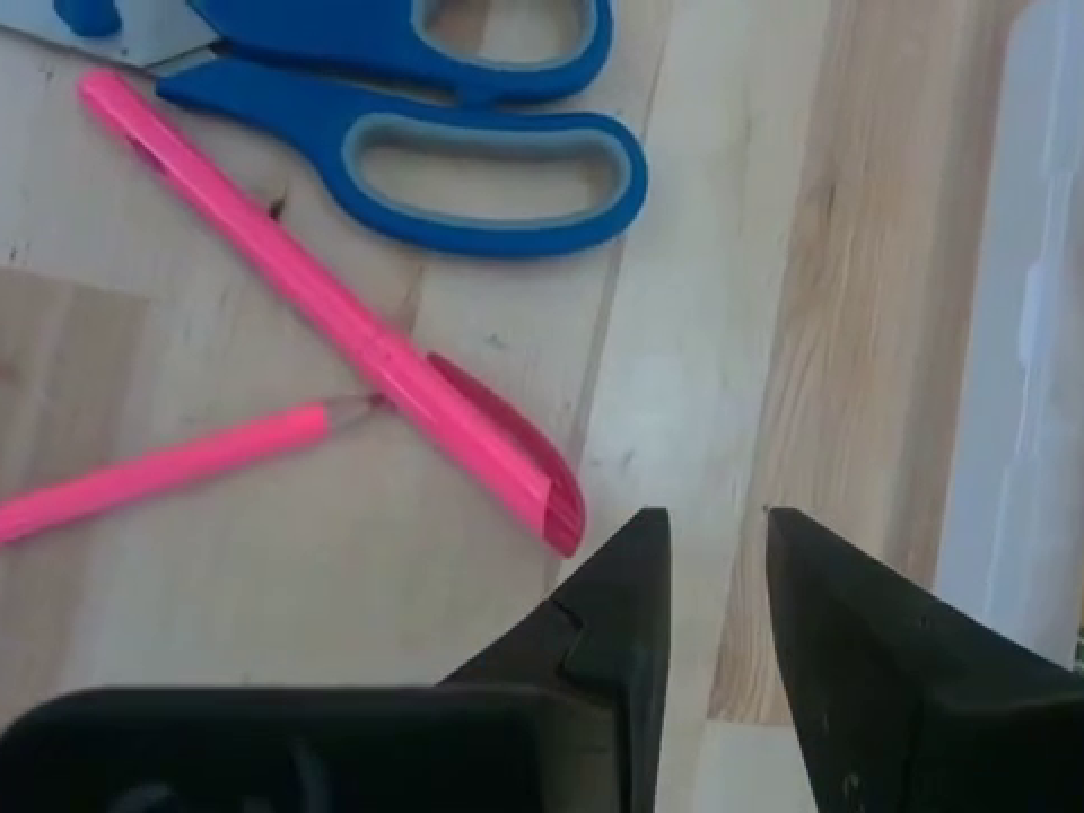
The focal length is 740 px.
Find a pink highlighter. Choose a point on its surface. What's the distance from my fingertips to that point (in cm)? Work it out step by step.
Where the fingertips would meet: at (722, 535), depth ~ 10.9 cm
Pink highlighter: at (475, 425), depth ~ 15.9 cm
Ahead = object depth - fingertip depth = 15.9 - 10.9 = 5.0 cm
Right of the fingertips ~ -4.9 cm
Down from the fingertips ~ -1.5 cm
Straight-line distance = sqrt(ahead**2 + right**2 + down**2) = sqrt(5.0**2 + (-4.9)**2 + (-1.5)**2) = 7.2 cm
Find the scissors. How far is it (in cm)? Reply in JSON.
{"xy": [233, 55], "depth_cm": 15.4}
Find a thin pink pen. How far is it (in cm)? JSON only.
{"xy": [299, 427], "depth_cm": 15.5}
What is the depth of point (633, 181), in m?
0.171
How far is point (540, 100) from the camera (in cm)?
16.9
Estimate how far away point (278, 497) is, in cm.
15.6
